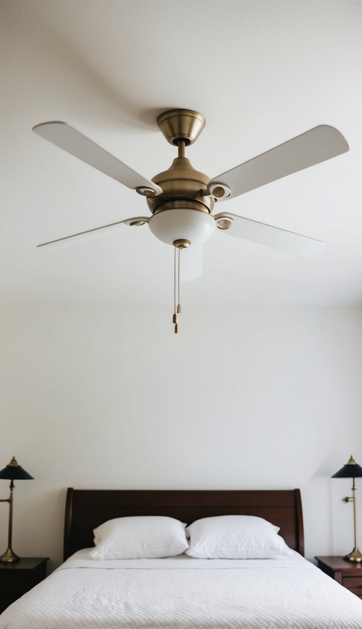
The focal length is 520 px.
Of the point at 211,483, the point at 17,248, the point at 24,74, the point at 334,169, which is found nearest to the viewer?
the point at 24,74

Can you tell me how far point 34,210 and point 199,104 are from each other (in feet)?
3.66

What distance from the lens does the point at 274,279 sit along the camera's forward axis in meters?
3.63

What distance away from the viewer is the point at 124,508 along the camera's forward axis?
4008mm

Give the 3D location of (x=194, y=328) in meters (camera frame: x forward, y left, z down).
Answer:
(4.37, -0.12, 0.11)

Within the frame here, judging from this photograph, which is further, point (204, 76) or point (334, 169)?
point (334, 169)

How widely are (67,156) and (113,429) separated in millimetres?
2663

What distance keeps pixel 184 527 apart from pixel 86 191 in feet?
8.70

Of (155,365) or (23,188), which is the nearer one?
(23,188)

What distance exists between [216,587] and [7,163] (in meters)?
2.34

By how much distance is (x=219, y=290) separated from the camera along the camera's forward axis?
385cm

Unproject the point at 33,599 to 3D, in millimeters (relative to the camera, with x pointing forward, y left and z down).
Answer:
(2613, 734, 1418)

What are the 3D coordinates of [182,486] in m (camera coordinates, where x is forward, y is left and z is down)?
(4.12, -0.01, 1.35)

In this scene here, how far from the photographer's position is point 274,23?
54.7 inches

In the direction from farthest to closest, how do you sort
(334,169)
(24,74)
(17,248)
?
(17,248)
(334,169)
(24,74)

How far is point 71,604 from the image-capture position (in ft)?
8.31

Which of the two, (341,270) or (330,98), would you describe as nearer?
(330,98)

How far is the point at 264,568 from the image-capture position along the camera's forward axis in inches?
128

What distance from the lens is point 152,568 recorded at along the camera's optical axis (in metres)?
3.22

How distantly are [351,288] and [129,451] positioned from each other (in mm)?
2122

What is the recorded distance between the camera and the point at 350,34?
1.43 meters

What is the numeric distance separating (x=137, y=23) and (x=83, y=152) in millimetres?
366

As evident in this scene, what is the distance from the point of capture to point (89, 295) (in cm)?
401
